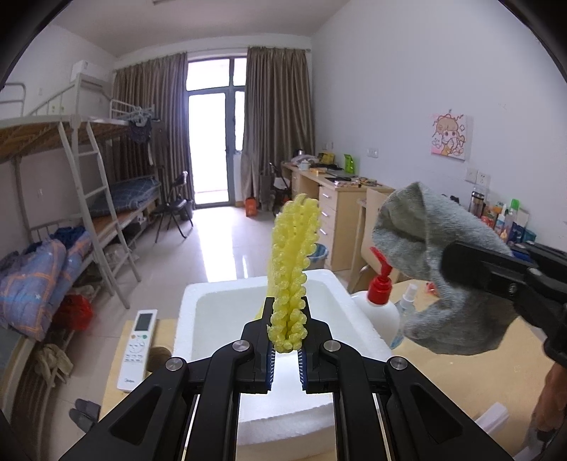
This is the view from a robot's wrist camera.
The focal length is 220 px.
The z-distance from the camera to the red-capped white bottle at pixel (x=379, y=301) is 222 mm.
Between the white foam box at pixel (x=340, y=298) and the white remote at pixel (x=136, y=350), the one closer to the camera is the white foam box.
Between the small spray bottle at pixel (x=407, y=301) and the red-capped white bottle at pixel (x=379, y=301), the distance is 109 mm.
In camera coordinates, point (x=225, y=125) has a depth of 2982 mm.
